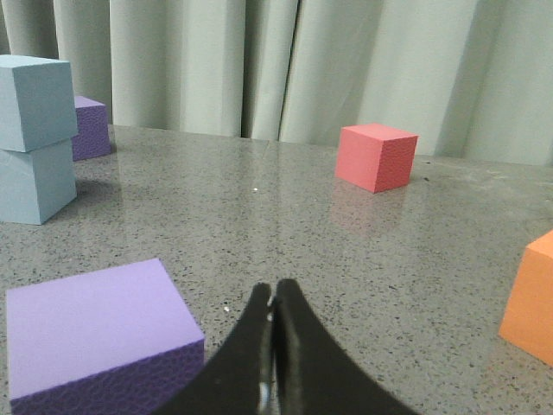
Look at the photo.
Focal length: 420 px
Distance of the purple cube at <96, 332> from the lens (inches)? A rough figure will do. ~6 inches.
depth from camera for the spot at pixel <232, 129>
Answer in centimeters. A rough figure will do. ~64 centimeters.
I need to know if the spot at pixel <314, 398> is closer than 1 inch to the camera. No.
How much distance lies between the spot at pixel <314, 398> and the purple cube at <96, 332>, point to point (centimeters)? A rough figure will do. ~11 centimeters.
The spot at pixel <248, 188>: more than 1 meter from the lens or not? No.
